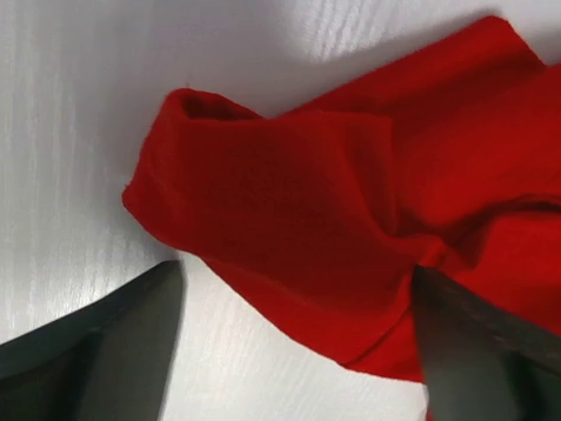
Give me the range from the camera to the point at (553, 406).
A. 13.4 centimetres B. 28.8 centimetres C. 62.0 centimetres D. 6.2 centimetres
D
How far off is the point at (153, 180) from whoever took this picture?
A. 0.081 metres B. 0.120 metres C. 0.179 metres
B
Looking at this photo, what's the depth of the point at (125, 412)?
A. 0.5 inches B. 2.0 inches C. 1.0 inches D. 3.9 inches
D
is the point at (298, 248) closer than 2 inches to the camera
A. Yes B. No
B
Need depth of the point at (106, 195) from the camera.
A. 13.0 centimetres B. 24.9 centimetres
A
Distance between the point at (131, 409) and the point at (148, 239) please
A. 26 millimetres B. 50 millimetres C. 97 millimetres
B
